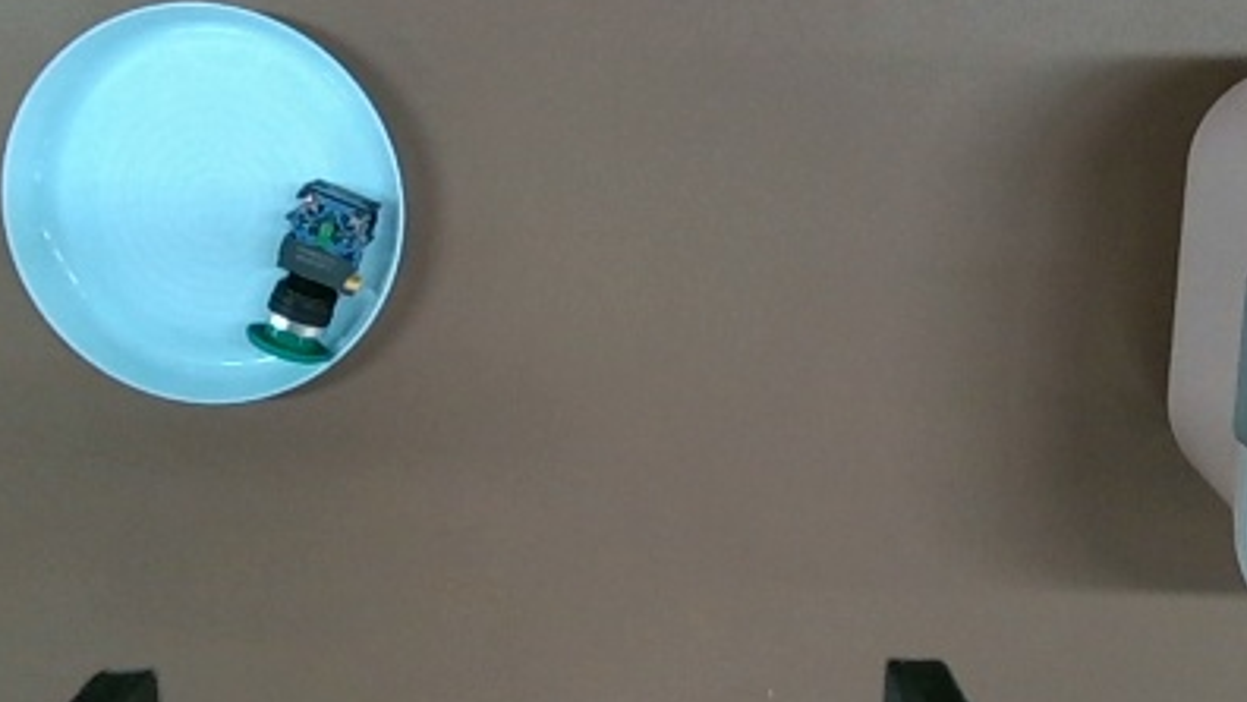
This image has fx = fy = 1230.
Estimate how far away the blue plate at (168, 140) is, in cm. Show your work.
Real span ≈ 18.4 cm
Edge pixels: (203, 4), (203, 401)
Apparent span = 401 - 4 = 397 px
Distance from the camera = focal length × real span / apparent span = 1230 × 18.4 / 397 = 57.0 cm
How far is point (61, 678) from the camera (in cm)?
61.5
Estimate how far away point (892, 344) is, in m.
0.572
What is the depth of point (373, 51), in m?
0.558
